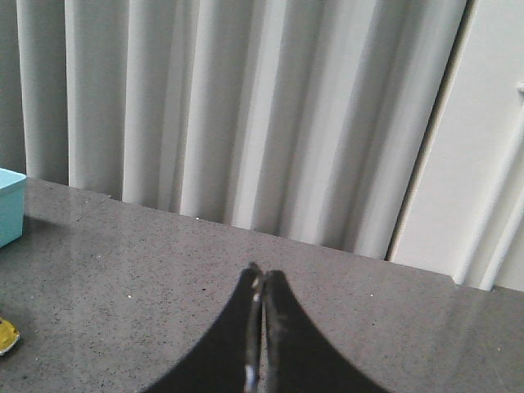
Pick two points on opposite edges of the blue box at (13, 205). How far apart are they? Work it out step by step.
Physical size ≈ 10.5 cm
Edge pixels: (13, 172), (13, 240)
Size in the image = 240 - 172 = 68 px
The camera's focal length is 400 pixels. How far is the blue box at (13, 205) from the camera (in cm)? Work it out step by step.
Depth = focal length · physical size / size in the image = 400 · 10.5 / 68 = 61.8 cm
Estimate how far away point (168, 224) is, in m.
0.76
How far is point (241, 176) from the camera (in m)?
0.76
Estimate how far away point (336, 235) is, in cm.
78.7
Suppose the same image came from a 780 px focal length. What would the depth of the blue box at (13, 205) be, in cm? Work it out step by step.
Depth = focal length · physical size / size in the image = 780 · 10.5 / 68 = 120.4 cm
